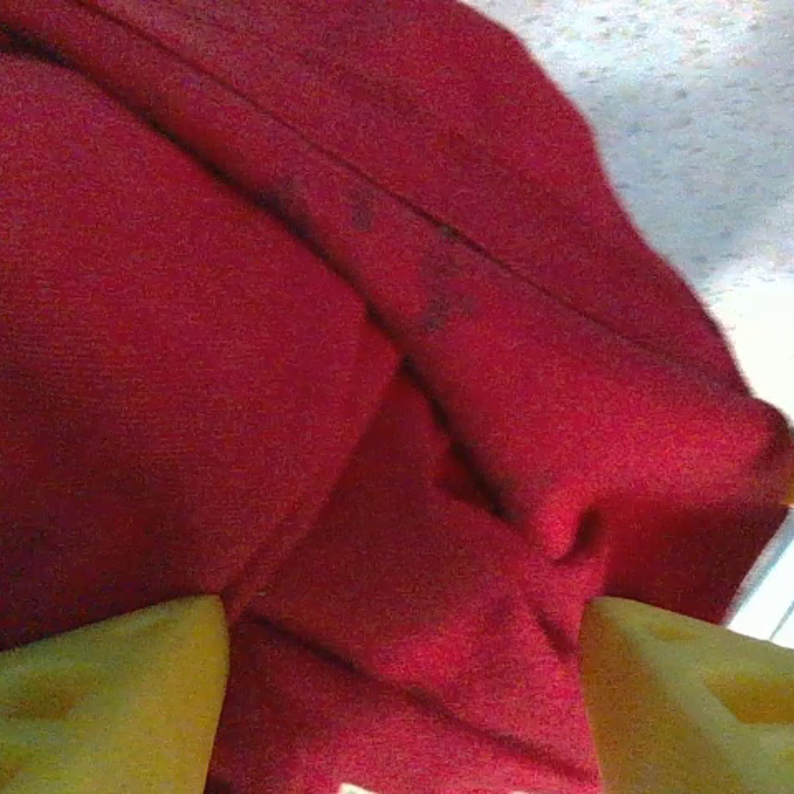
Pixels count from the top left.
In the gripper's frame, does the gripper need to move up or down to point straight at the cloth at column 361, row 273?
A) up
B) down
A) up
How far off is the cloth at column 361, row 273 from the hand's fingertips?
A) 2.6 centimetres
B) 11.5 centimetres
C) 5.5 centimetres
C) 5.5 centimetres
